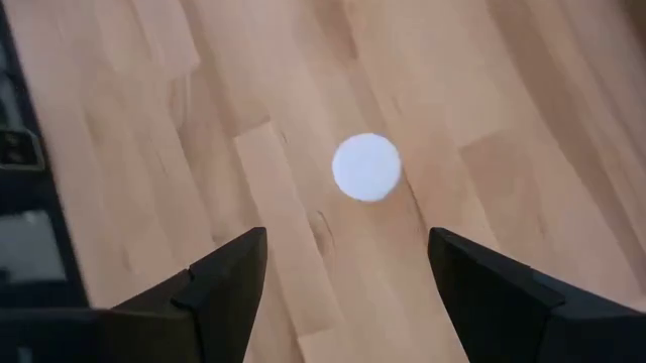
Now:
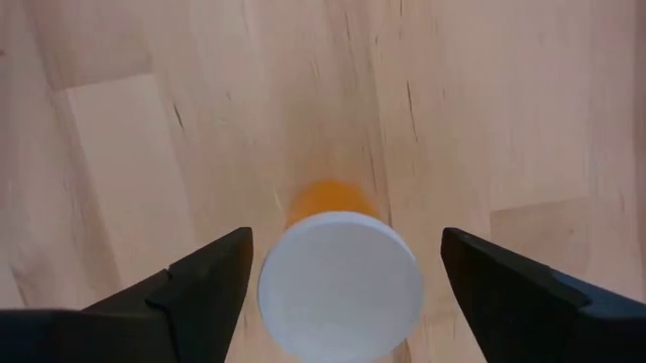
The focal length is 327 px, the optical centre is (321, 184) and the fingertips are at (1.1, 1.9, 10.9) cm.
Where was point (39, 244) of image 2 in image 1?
[223, 216]
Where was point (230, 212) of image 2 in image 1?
[315, 185]
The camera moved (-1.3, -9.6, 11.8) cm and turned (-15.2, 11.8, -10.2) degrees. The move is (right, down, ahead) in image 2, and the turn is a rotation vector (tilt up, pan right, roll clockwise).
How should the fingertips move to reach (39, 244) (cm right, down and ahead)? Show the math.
Match in image 1: (223, 216)
Lens distortion: small
With the camera's turn undone = (223, 216) rotated by (15.2, -11.8, 10.2) degrees = (145, 101)
Shift in y = 101 - 244 = -143 px
Pixels from centre = 101 - 184 = -83 px
Depth = (focal length * move down - pixels from centre * move ahead) / shift = (327 * (-9.6) - (-83) * 11.8) / (-143) = (-3139.2 - (-979.4)) / (-143) = -2159.8 / (-143) = 15.1 cm
Right of the camera ≈ -13.2 cm
Down from the camera ≈ 2.8 cm
Offset = (right, down, depth) - fingertips = (-13.2, 2.8, 15.1) - (1.1, 1.9, 10.9) = (-14.3, 0.9, 4.2) cm
Between the fingers? no
